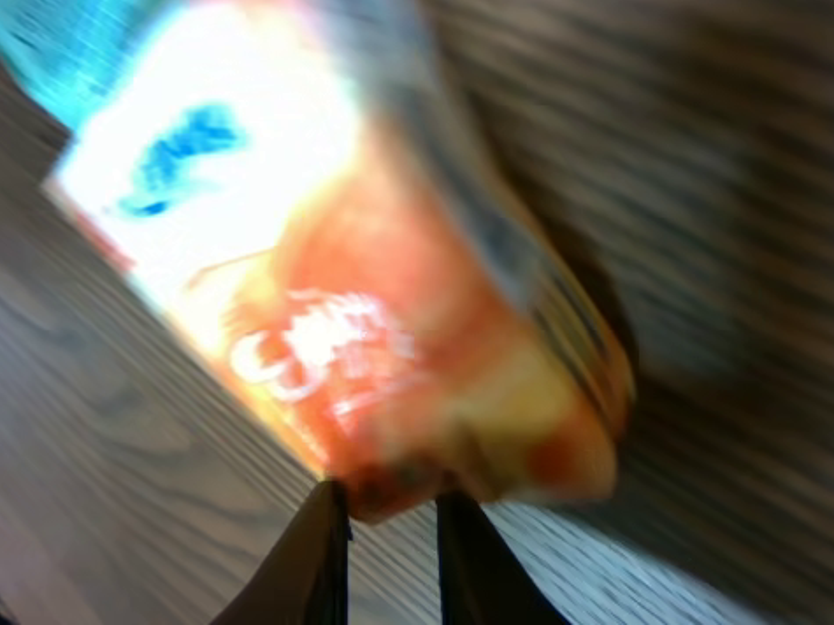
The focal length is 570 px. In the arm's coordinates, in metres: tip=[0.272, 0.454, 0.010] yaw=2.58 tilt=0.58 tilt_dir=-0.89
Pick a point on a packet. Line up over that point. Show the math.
Packet: pixel (276, 183)
Where the gripper would land: (458, 467)
Error right in the image: about -0.009 m
Error up in the image: about 0.054 m
Image right, in the arm's axes = (cos(yaw), sin(yaw)) = (cos(2.58), sin(2.58)) = (-0.846, 0.533)
Image up, in the arm's axes = (-sin(yaw), cos(yaw)) = (-0.533, -0.846)
Move = error right * image right + error up * image up = -0.009 * (-0.846, 0.533) + 0.054 * (-0.533, -0.846) = (-0.021, -0.050) m
New position = tip + move = (0.272, 0.454) + (-0.021, -0.050) = (0.251, 0.404) m
Length of the move = sqrt((-0.021)^2 + (-0.050)^2) = 0.054 m
Lined up before moving (within 0.02 m)? 0.054 >= 0.02, so no
